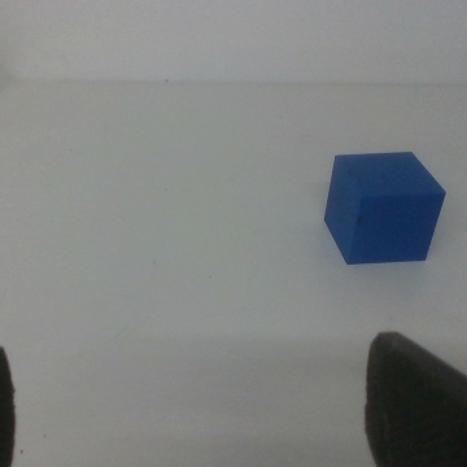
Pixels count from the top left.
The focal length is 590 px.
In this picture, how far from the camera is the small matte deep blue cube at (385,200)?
That's 34 cm.

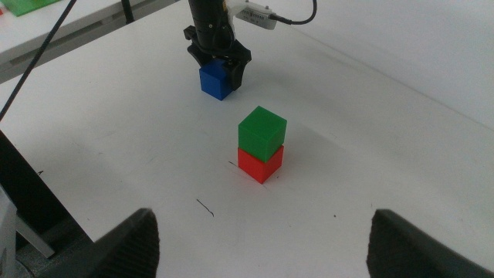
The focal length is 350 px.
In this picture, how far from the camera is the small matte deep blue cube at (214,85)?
That's 64 cm.

